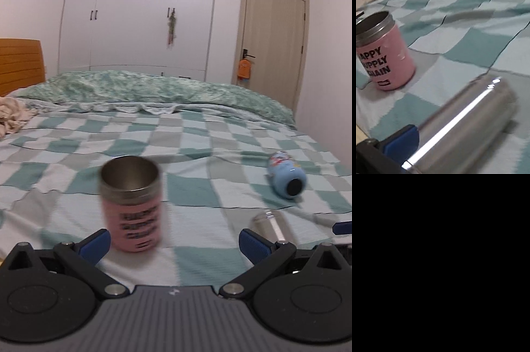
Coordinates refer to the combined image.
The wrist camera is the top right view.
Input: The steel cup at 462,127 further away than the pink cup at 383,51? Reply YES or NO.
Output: NO
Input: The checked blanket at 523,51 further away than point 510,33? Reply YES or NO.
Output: NO
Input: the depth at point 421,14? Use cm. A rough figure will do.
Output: Looking through the camera, point 421,14 is about 62 cm away.
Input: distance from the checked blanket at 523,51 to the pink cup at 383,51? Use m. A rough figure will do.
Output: As the crow flies, the checked blanket at 523,51 to the pink cup at 383,51 is 0.23 m.
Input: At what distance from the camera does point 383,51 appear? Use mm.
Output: From the lens, point 383,51 is about 330 mm away.
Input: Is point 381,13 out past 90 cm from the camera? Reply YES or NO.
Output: NO
